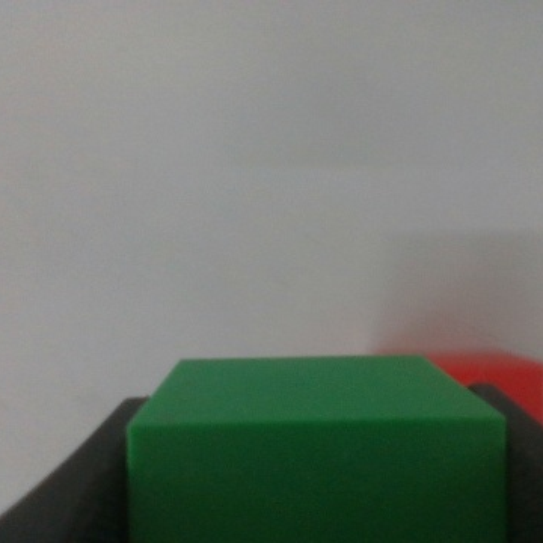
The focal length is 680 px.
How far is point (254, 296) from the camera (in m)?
0.257
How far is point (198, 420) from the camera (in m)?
0.099
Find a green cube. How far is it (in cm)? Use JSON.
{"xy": [337, 450], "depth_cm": 9.7}
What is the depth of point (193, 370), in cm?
16.9
